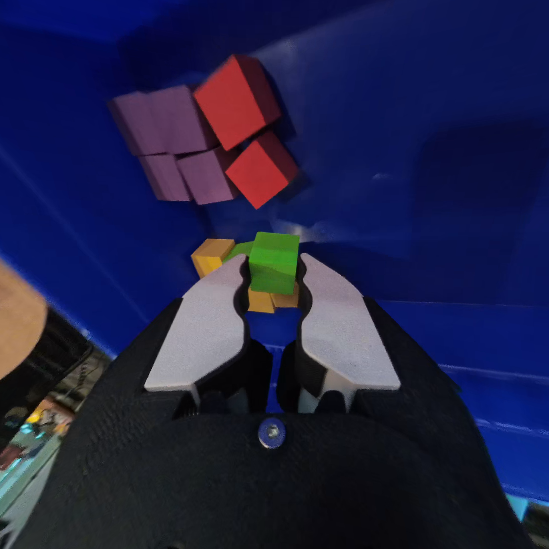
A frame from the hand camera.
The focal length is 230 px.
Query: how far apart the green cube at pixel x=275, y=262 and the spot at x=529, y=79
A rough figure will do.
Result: 5 in
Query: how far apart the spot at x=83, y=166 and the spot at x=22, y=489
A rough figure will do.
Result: 259 in
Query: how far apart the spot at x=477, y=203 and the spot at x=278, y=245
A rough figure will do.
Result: 4 in
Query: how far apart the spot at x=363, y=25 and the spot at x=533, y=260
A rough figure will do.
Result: 6 in
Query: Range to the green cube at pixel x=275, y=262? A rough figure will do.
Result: 5 in
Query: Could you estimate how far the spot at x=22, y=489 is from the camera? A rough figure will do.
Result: 150 in
